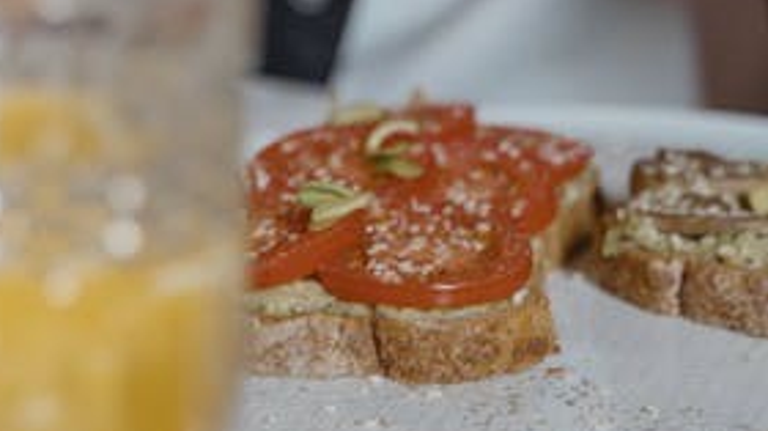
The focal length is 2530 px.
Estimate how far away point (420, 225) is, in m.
0.93
